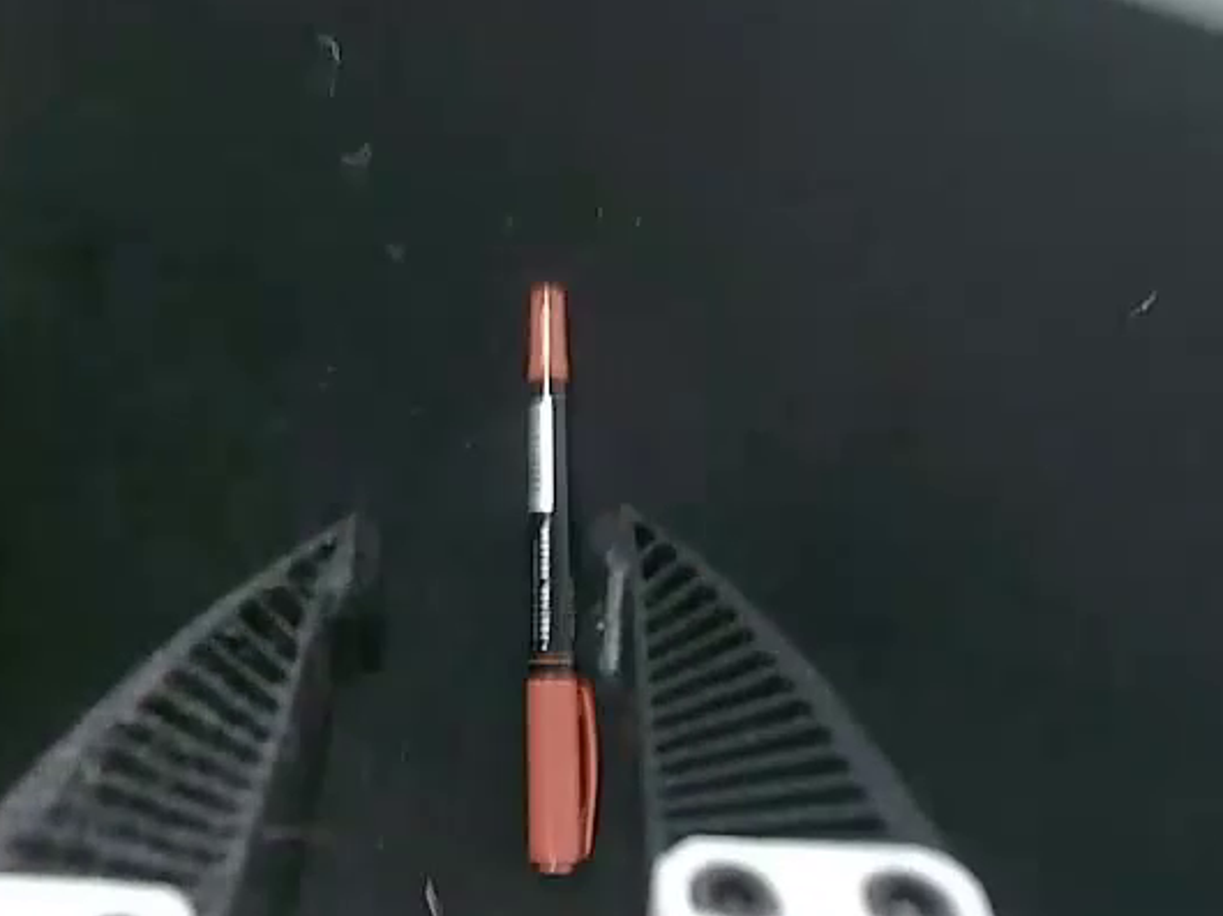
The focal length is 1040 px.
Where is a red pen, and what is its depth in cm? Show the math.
Pixel: (545, 568)
Endpoints: (561, 284), (561, 873)
Size in pixels = 873 - 284 = 589 px
Real size ≈ 14.8 cm
Distance = focal length × real size / size in pixels = 1040 × 14.8 / 589 = 26.1 cm
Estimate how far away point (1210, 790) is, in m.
0.28
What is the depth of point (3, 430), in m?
0.24
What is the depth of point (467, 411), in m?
0.27
